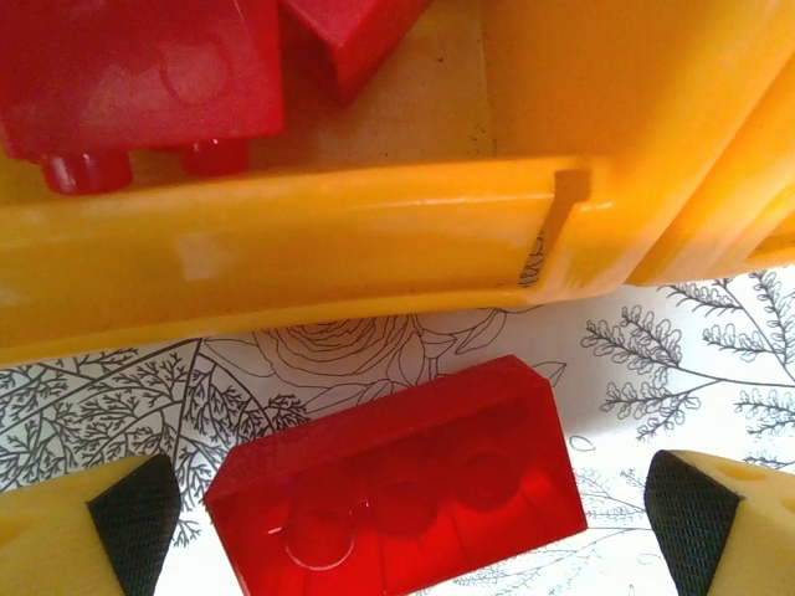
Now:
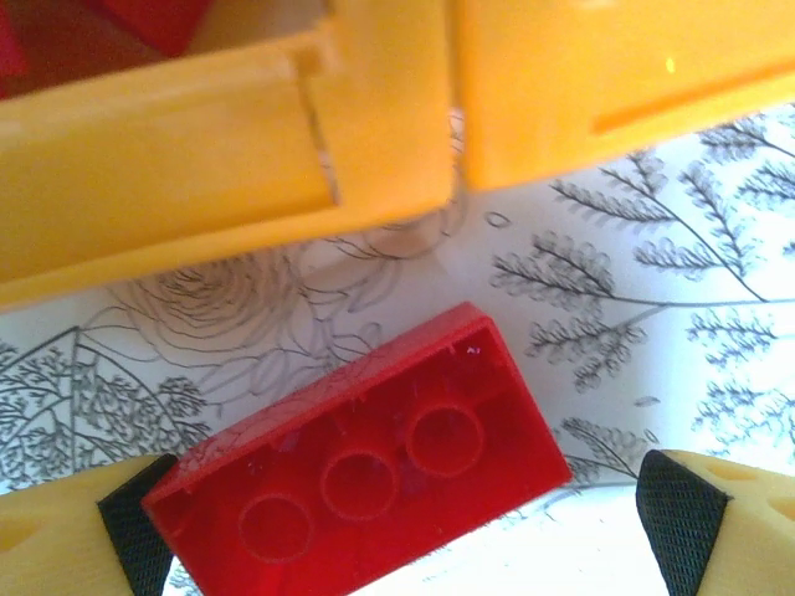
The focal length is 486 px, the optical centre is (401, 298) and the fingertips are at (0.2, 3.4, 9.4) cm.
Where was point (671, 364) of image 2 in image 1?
[717, 430]
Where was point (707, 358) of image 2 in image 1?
[747, 429]
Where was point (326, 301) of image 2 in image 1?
[437, 341]
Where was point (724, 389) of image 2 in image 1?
[756, 457]
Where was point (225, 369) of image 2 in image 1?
[333, 392]
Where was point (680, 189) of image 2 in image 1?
[749, 284]
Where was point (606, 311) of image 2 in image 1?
[672, 379]
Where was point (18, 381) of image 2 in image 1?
[134, 381]
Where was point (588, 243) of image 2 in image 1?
[666, 319]
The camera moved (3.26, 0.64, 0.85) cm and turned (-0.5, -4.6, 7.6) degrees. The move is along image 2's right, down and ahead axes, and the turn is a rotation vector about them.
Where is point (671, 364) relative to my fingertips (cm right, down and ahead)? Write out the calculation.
Same point in image 1: (717, 430)
Lens distortion: small
Corrected for the turn = (717, 430) rotated by (0.5, 4.6, -7.6) degrees = (791, 385)
Disparity in x = 791 - 671 = 120 px
Pixels from centre = 791 - 401 = 390 px
Depth = (focal length * move right - pixels from centre * move ahead) / disparity = (486 * 3.26 - 390 * 0.85) / 120 = (1584.36 - 331.5) / 120 = 1252.86 / 120 = 10.4 cm
Right of the camera = (x - centre x) * depth / focal length = (671 - 401) * 10.4 / 486 = 5.8 cm
Down from the camera = (y - centre y) * depth / focal length = (364 - 298) * 10.4 / 486 = 1.4 cm
Offset = (right, down, depth) - fingertips = (5.8, 1.4, 10.4) - (0.2, 3.4, 9.4) = (5.6, -2.0, 1.0) cm
Would the fingertips close on that exact spot? no
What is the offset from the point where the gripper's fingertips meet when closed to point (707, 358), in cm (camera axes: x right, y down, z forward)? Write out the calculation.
Same point in image 1: (747, 429)
Lens distortion: small
Corrected for the turn = (747, 429) rotated by (0.5, 4.6, -7.6) degrees = (824, 380)
Disparity in x = 824 - 707 = 117 px
Pixels from centre = 824 - 401 = 423 px
Depth = (focal length * move right - pixels from centre * move ahead) / disparity = (486 * 3.26 - 423 * 0.85) / 117 = (1584.36 - 359.55) / 117 = 1224.81 / 117 = 10.5 cm
Right of the camera = (x - centre x) * depth / focal length = (707 - 401) * 10.5 / 486 = 6.6 cm
Down from the camera = (y - centre y) * depth / focal length = (358 - 298) * 10.5 / 486 = 1.3 cm
Offset = (right, down, depth) - fingertips = (6.6, 1.3, 10.5) - (0.2, 3.4, 9.4) = (6.4, -2.1, 1.1) cm
Would the fingertips close on that exact spot? no
